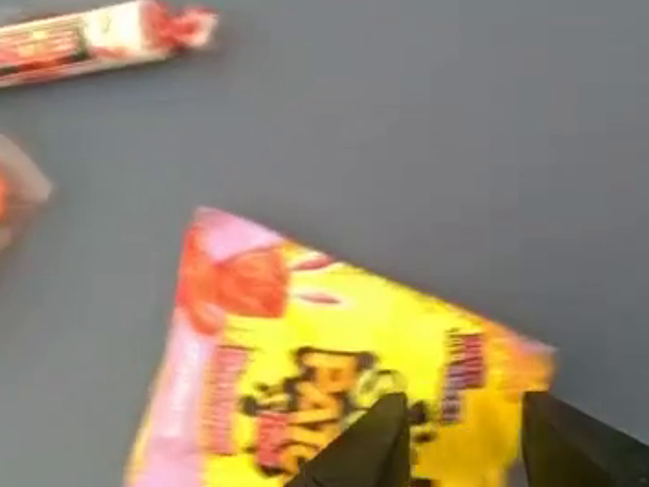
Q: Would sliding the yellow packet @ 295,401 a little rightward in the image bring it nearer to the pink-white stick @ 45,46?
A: no
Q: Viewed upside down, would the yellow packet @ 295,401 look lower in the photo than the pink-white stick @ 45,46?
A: no
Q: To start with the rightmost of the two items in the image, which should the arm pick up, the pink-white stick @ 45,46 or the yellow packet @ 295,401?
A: the yellow packet
